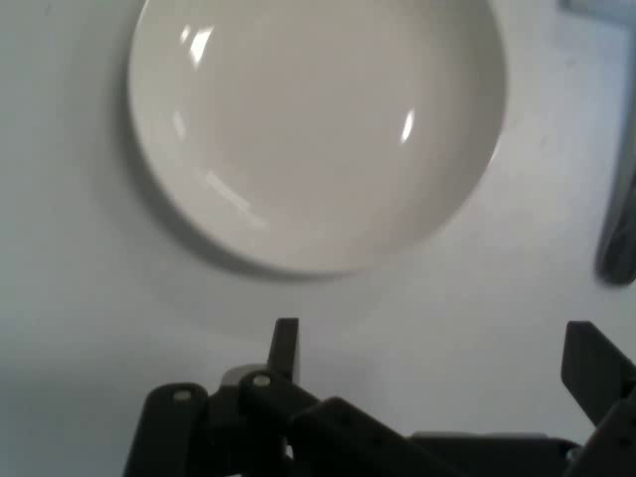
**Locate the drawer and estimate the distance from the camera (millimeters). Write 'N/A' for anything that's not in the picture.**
N/A

